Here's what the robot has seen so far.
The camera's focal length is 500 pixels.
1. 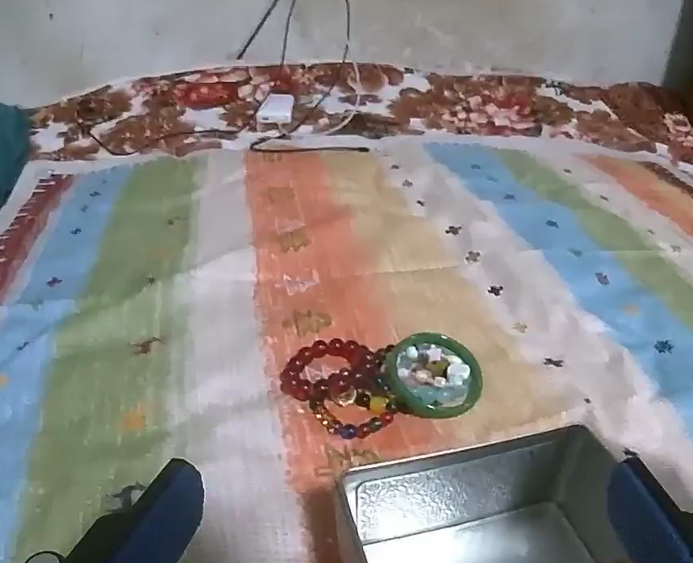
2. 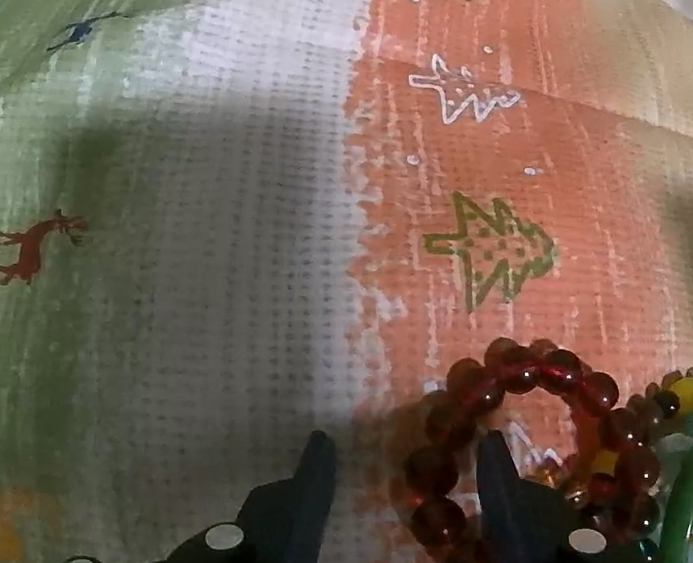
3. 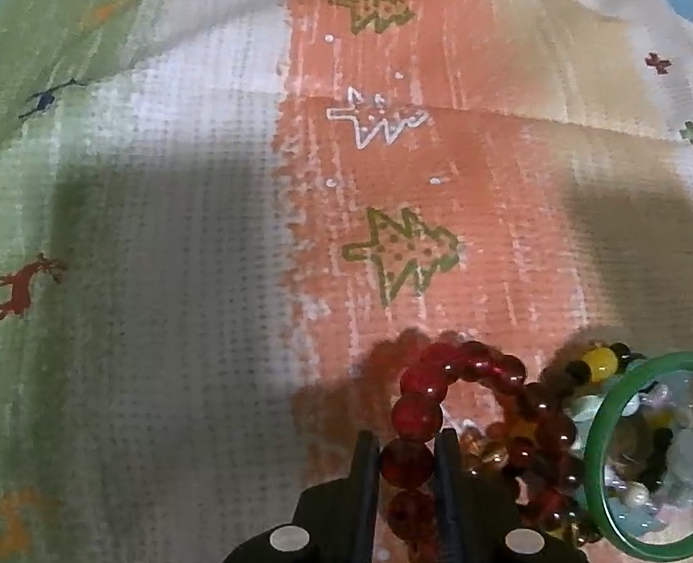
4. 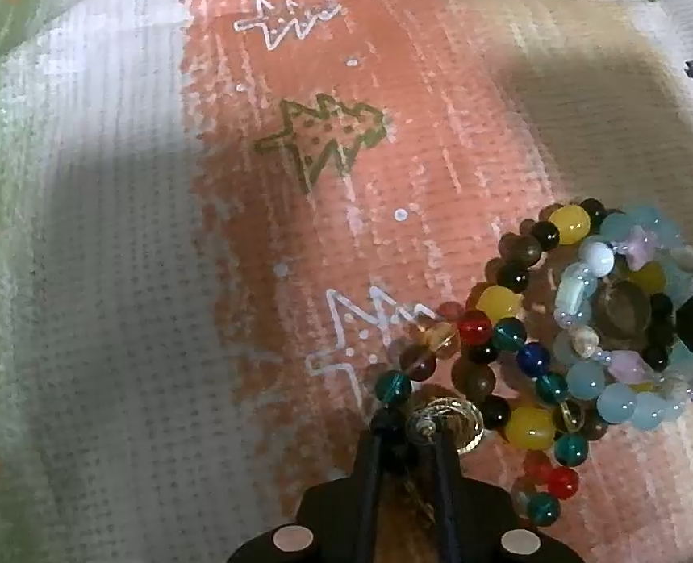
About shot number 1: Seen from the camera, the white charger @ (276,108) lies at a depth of 38 inches.
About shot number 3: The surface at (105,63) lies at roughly 7 inches from the camera.
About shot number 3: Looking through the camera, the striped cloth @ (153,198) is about 7 inches away.
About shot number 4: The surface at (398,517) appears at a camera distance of 5 inches.
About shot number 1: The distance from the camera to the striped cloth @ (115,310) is 17 inches.
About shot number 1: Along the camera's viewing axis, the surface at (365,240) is 22 inches out.
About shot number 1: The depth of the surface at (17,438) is 12 inches.
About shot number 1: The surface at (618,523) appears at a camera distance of 4 inches.
